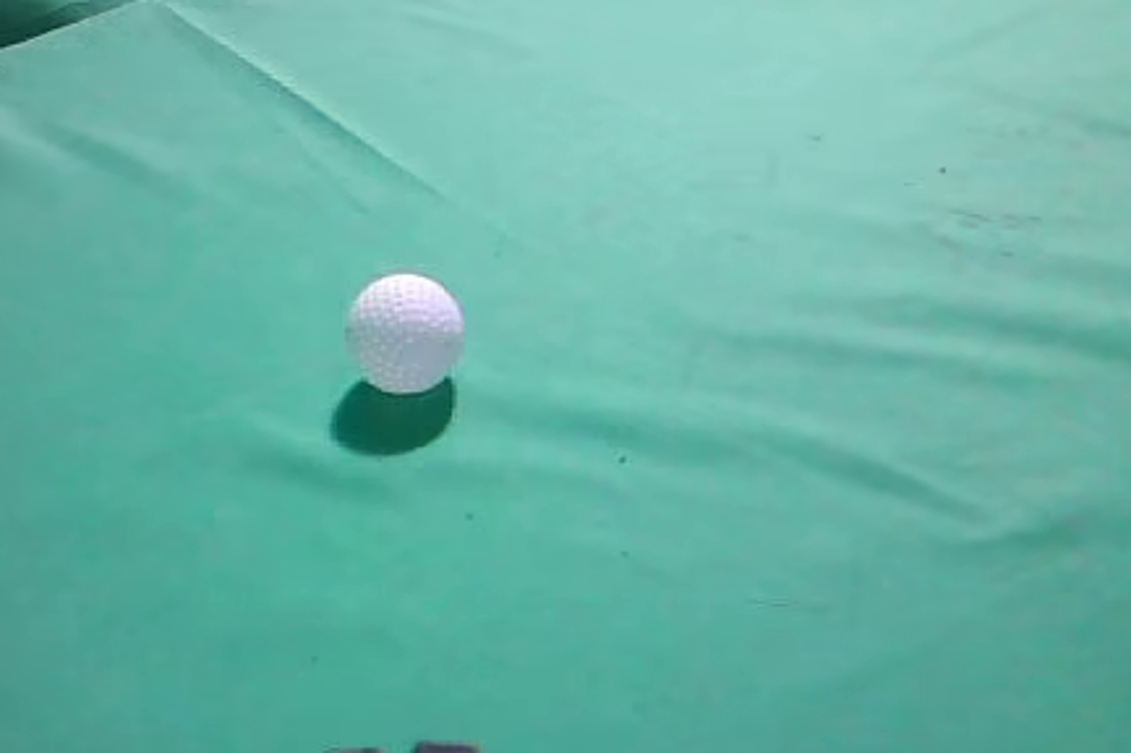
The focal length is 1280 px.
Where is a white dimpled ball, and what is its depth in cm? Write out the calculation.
Location: (408, 317)
Edges: (406, 275), (406, 393)
Span in the image = 393 - 275 = 118 px
Real span ≈ 3.8 cm
Distance = focal length · real span / span in the image = 1280 · 3.8 / 118 = 41.2 cm
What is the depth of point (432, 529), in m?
0.39
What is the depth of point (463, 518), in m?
0.39
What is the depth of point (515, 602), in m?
0.36
